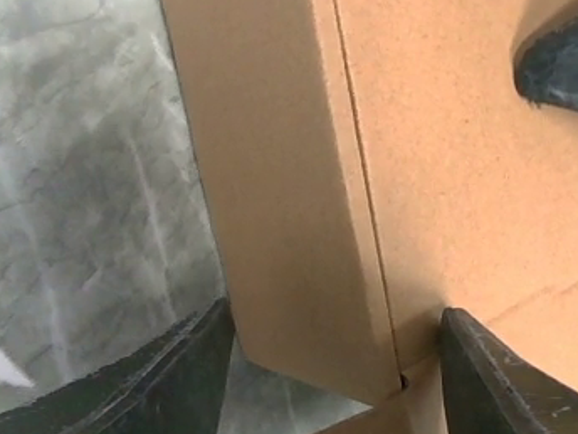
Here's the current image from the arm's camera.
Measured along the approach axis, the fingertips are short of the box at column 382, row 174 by 0.6 in.
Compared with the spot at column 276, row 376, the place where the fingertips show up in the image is higher.
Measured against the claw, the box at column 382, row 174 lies right.
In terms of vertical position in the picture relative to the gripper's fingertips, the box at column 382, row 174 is further up.
